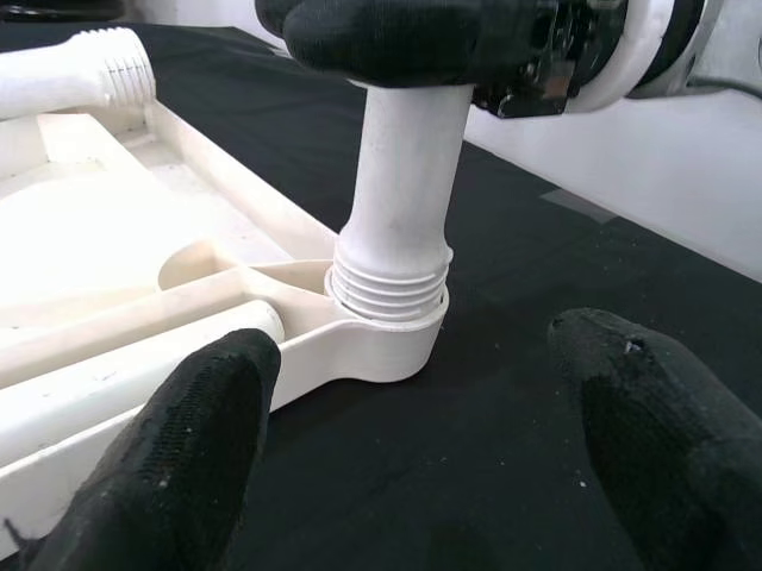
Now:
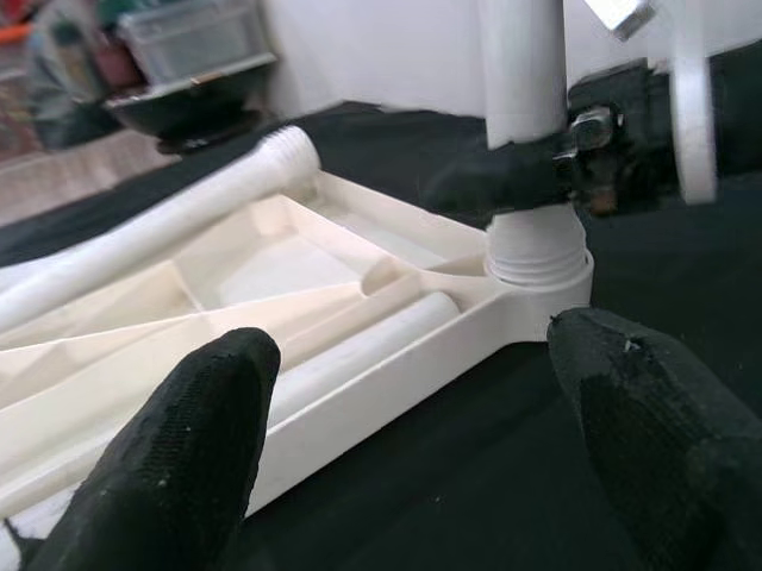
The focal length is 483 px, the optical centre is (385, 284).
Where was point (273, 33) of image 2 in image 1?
out of view
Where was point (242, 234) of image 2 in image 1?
[16, 153]
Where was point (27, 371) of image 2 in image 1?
out of view
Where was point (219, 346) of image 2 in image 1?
on the gripper
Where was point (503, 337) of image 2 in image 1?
[330, 372]
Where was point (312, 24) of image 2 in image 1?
out of view
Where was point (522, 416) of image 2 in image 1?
[332, 481]
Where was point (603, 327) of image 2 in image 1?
on the gripper
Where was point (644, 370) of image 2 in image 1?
on the gripper
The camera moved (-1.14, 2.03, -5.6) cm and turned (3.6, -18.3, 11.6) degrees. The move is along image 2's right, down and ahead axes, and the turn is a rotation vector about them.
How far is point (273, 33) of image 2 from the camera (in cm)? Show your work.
Match in image 1: out of view, so can't triangulate
Depth by eye ~ 99.3 cm
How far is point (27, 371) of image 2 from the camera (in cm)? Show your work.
Match in image 1: out of view, so can't triangulate
Depth by eye ~ 28.6 cm
